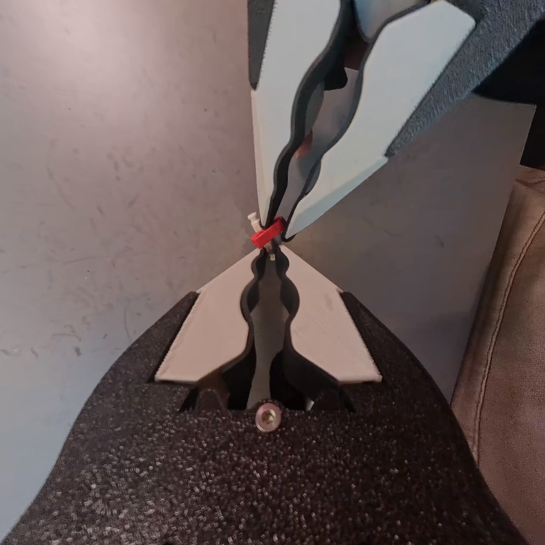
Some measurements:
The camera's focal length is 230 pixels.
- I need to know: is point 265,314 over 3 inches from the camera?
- Yes.
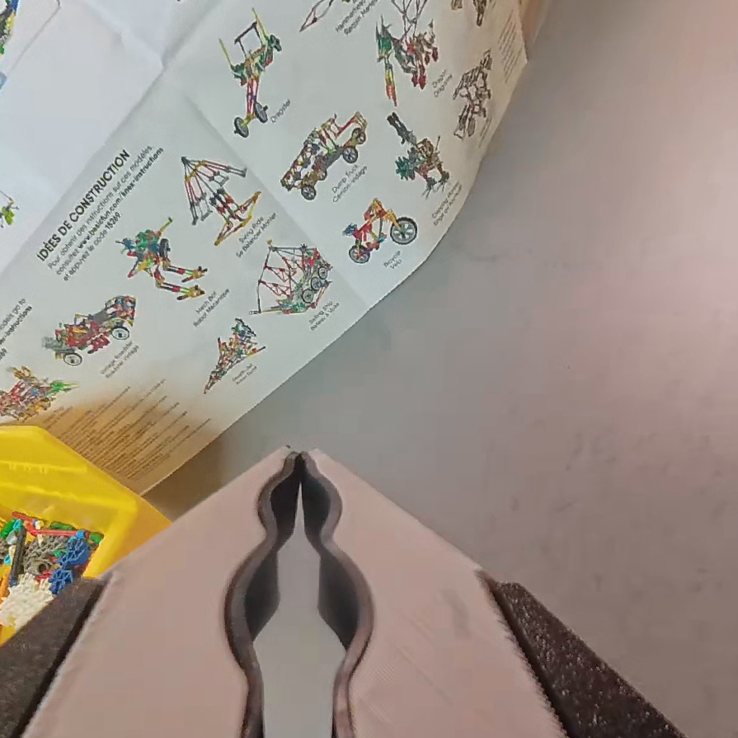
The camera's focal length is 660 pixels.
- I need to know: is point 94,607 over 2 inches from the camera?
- Yes.
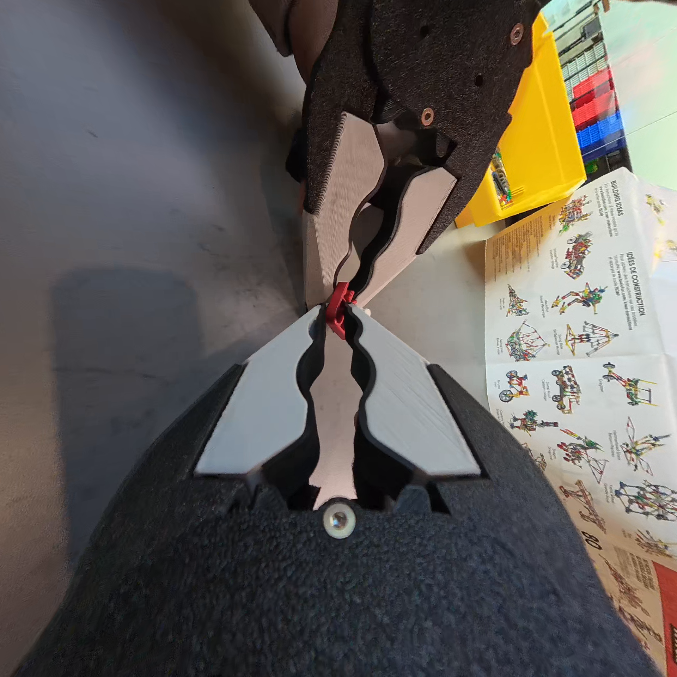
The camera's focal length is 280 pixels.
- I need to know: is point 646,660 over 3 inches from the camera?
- No.
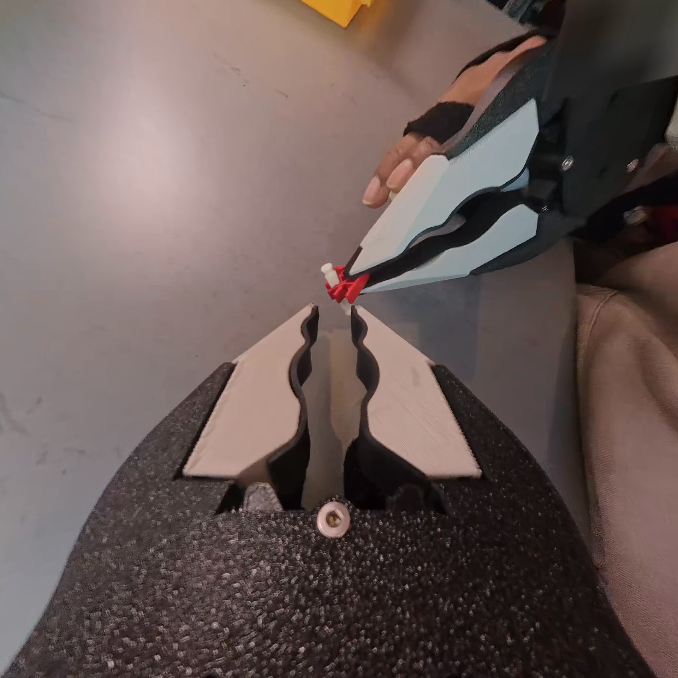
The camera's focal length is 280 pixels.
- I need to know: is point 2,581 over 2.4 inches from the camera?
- Yes.
